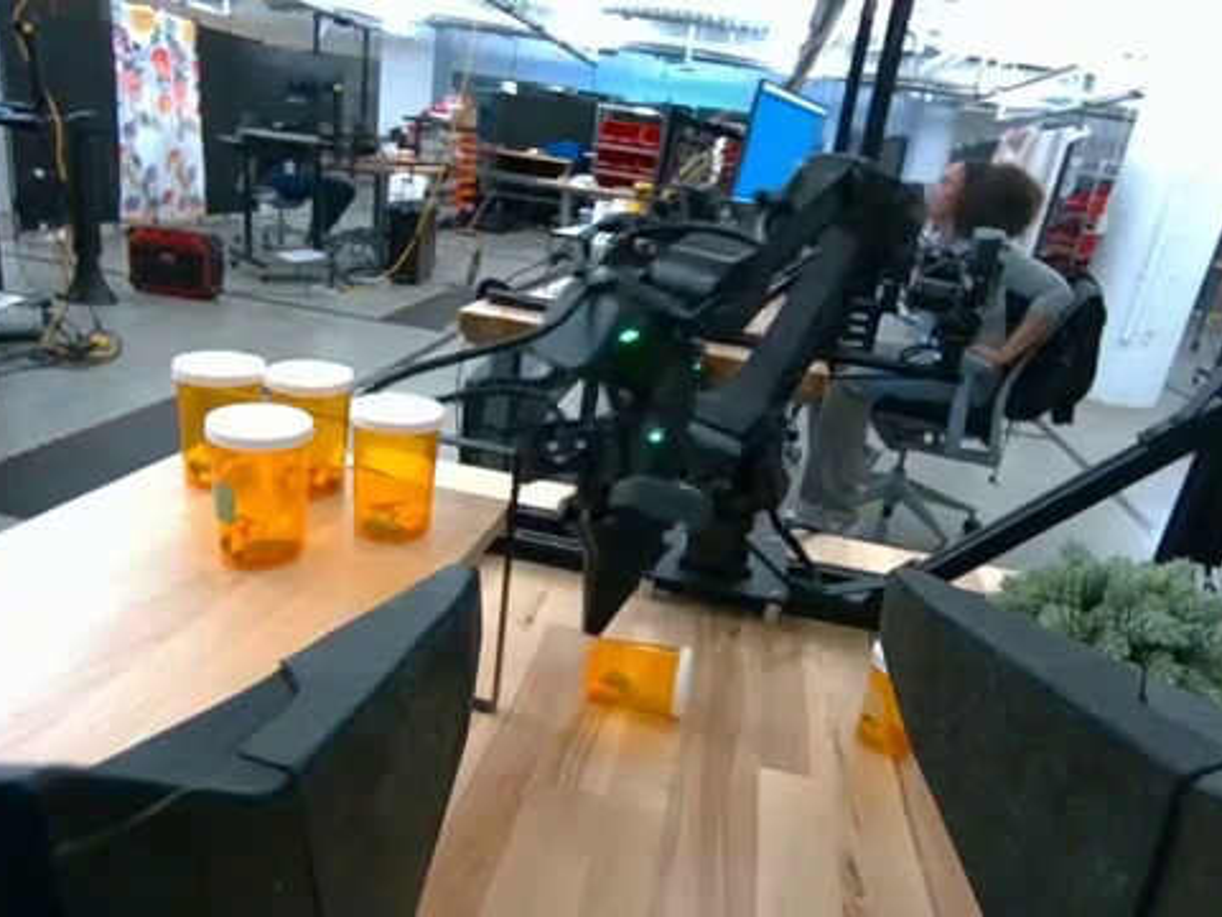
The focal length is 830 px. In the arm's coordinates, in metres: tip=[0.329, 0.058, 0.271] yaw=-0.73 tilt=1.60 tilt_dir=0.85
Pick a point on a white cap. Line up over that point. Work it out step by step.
White cap: pixel (248, 429)
Spot straight below the gripper: below the picture
Error right in the picture ≈ -0.168 m
Error up in the picture ≈ 0.247 m
Picture right, in the arm's axes = (cos(yaw), sin(yaw)) = (cos(-0.73), sin(-0.73)) = (0.745, -0.667)
Picture up, in the arm's axes = (-sin(yaw), cos(yaw)) = (0.667, 0.745)
Move = error right · picture right + error up · picture up = -0.168 · (0.745, -0.667) + 0.247 · (0.667, 0.745) = (0.040, 0.296) m
Goal = tip + move = (0.329, 0.058) + (0.040, 0.296) = (0.369, 0.354) m
Distance to move = √(0.040² + 0.296²) = 0.299 m
Lined up to begin with (within 0.02 m)? 0.299 ≥ 0.02, so no
